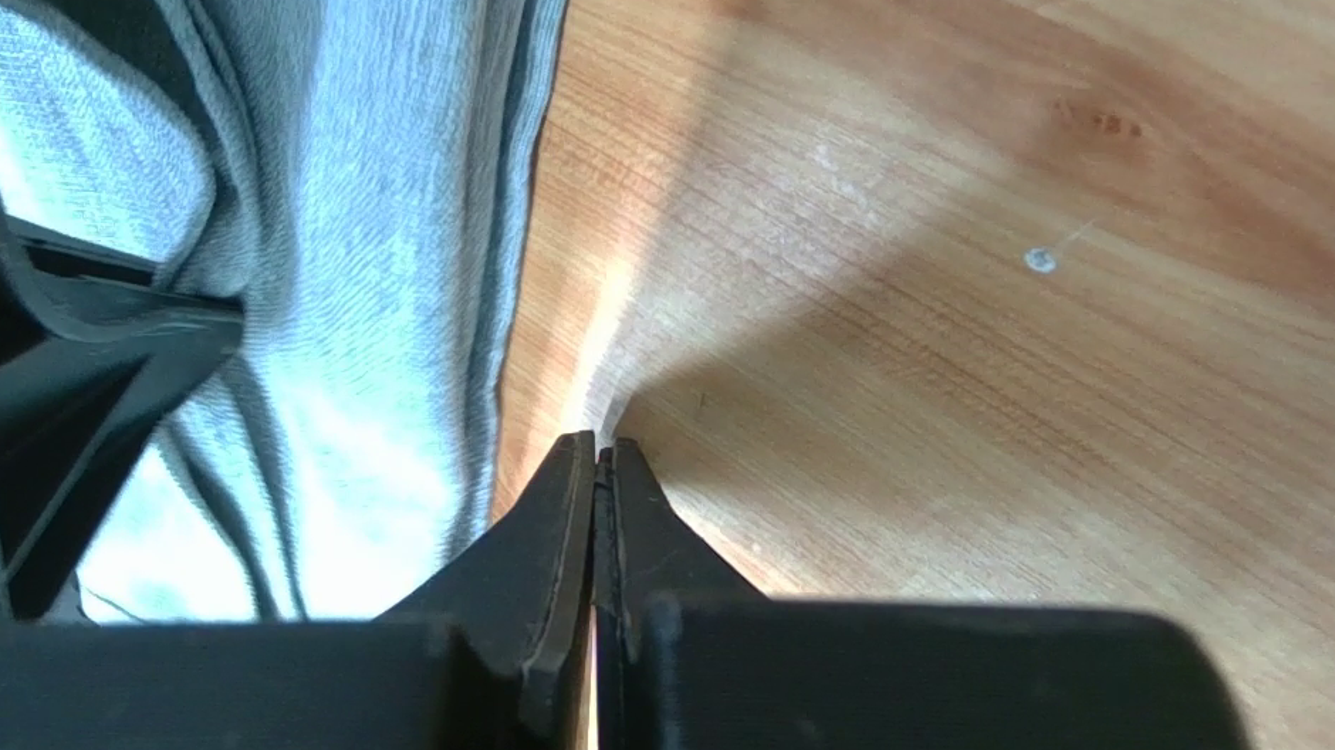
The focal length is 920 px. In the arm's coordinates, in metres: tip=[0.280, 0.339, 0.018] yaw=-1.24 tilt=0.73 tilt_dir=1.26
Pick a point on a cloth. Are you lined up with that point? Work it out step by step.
Cloth: pixel (249, 17)
Where the gripper would land if it went straight down: (609, 441)
Error right in the picture: about -0.063 m
Error up in the picture: about 0.065 m
Picture right, in the arm's axes = (cos(yaw), sin(yaw)) = (cos(-1.24), sin(-1.24)) = (0.325, -0.946)
Picture up, in the arm's axes = (-sin(yaw), cos(yaw)) = (0.946, 0.325)
Move = error right * picture right + error up * picture up = -0.063 * (0.325, -0.946) + 0.065 * (0.946, 0.325) = (0.041, 0.081) m
New position = tip + move = (0.280, 0.339) + (0.041, 0.081) = (0.321, 0.420) m
Distance to move = sqrt(0.041^2 + 0.081^2) = 0.091 m
Lined up (within 0.02 m)? 0.091 >= 0.02, so no
